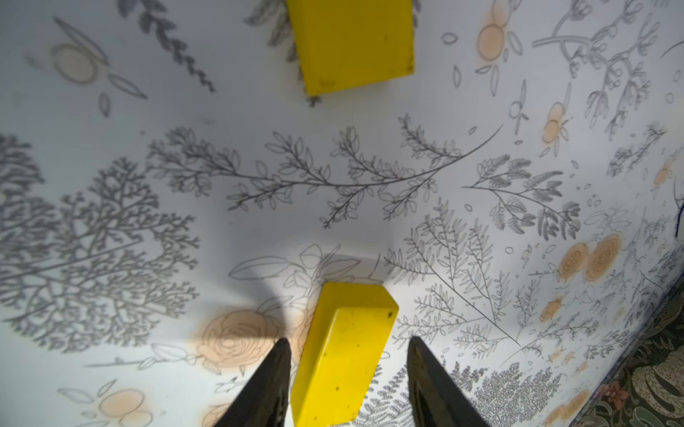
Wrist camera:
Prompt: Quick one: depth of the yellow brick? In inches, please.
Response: 4 in

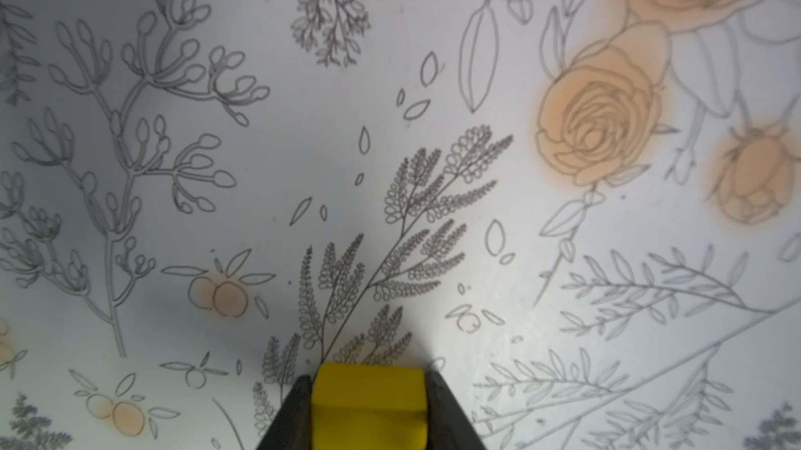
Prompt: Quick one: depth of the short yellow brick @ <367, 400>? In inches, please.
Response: 3 in

